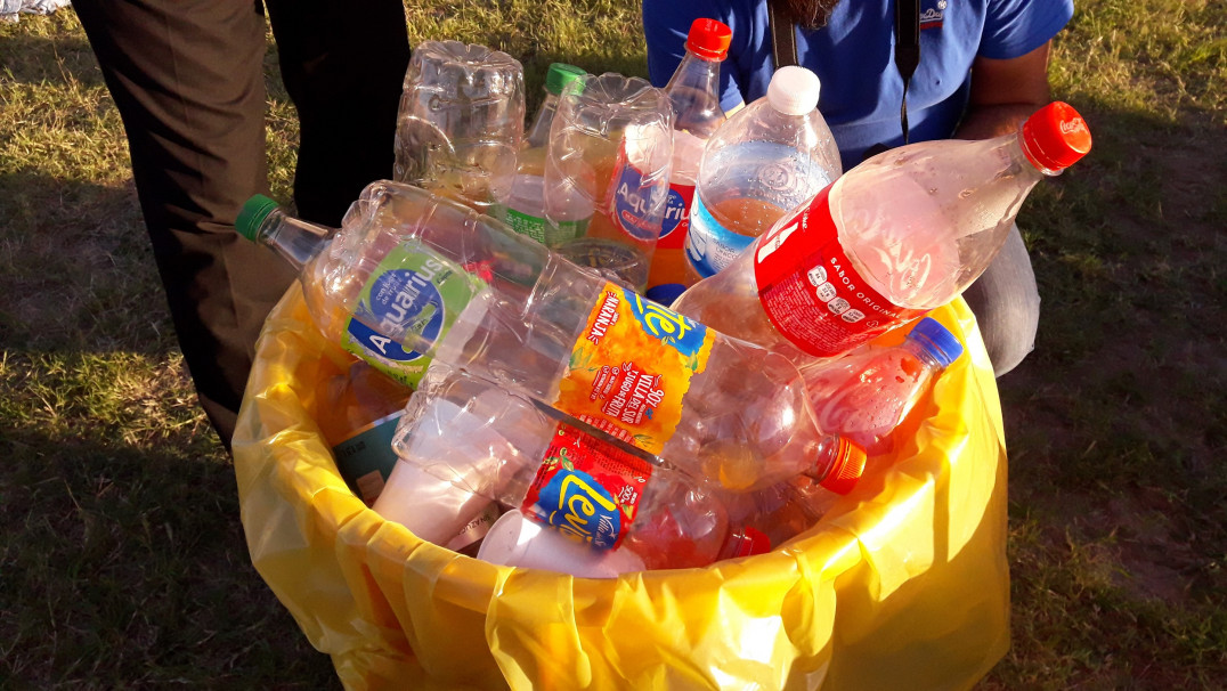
### please estimate depth for point (x=162, y=561)
Looks like 1.183 m.

### Point (x=948, y=254) nearer to the lens than the empty water bottle located at (x=461, y=122)?
Yes.

### How far is the soda bottle with red label located at (x=885, y=238) from me, looking through this camera?
About 0.742 m.

